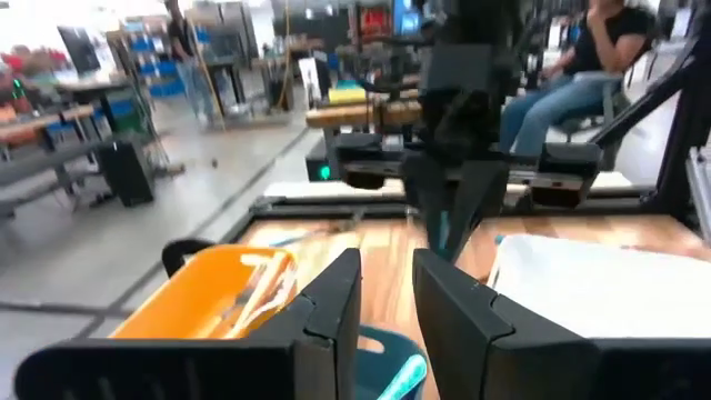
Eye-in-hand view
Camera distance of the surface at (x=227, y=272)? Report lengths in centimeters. 48.9 cm
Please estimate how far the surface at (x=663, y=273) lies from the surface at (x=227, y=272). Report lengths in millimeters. 507 mm
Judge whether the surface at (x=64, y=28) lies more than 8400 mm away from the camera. No
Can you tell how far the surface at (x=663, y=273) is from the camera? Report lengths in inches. 14.3 in
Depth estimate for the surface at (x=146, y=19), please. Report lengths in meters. 4.615 m
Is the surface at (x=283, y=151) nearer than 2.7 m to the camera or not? No
